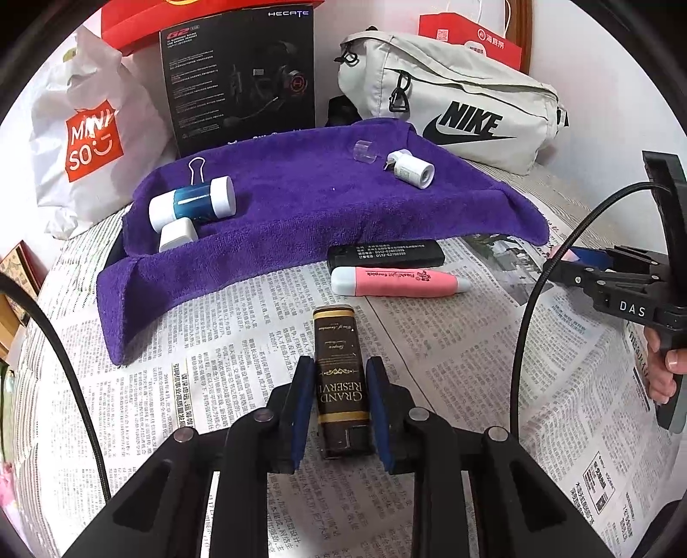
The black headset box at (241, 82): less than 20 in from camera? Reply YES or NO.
YES
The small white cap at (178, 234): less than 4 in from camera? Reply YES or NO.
NO
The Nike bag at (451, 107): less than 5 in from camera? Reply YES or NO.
NO
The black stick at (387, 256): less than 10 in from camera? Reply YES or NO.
YES
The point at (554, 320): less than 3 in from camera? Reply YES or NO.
NO
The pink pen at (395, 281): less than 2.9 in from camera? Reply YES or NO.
NO
